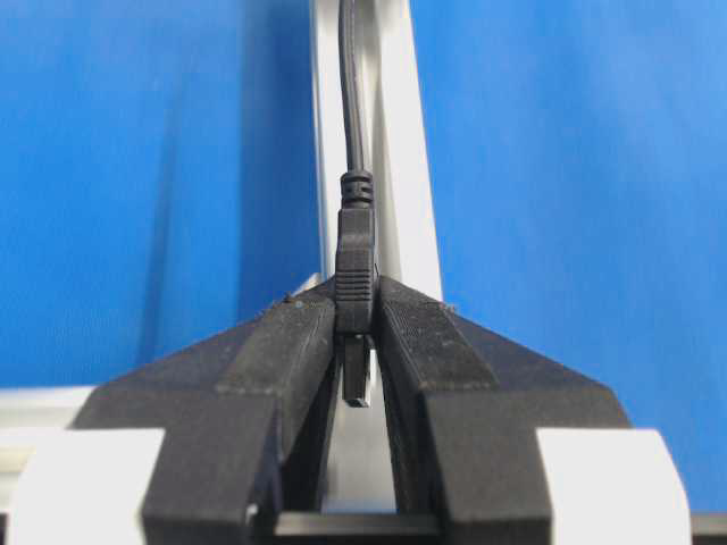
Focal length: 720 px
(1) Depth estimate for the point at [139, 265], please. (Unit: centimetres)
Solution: Approximately 20.2 centimetres
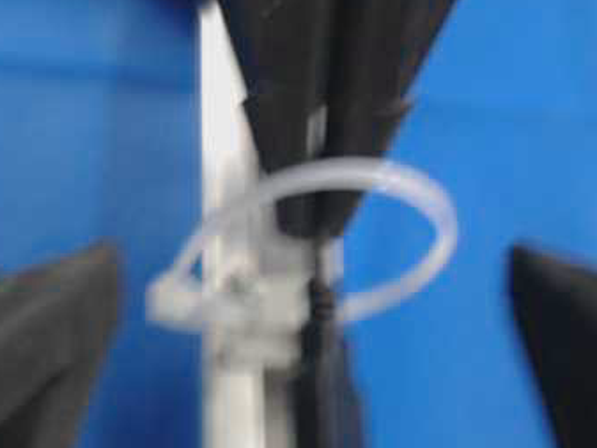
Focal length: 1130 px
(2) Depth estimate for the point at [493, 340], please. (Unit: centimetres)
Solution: Approximately 27.0 centimetres
